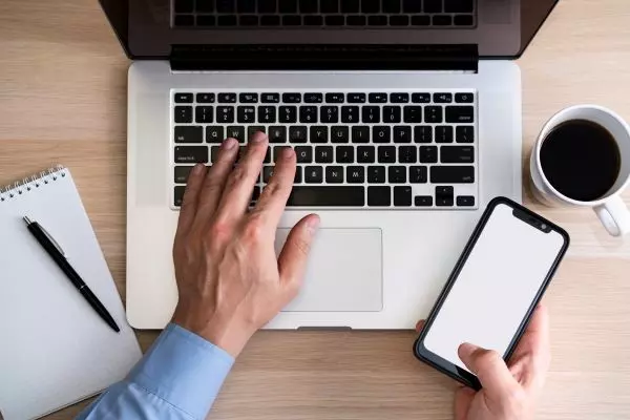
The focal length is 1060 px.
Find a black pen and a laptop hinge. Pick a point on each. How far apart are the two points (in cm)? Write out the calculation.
Black pen: pixel (68, 270), depth ≈ 94.1 cm
Laptop hinge: pixel (323, 57), depth ≈ 94.4 cm
Difference across the image ≈ 29.6 cm
Depth difference = 94.4 − 94.1 = 0.3 cm
Total distance = √(difference across the image² + depth difference²) = √(29.6² + 0.3²) = 29.6 cm
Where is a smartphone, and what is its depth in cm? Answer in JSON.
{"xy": [491, 288], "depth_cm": 93.2}
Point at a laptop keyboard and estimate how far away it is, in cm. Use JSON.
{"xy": [341, 144], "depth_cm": 94.4}
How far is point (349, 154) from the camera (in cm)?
94.2
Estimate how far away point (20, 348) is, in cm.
93.7
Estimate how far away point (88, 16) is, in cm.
97.7
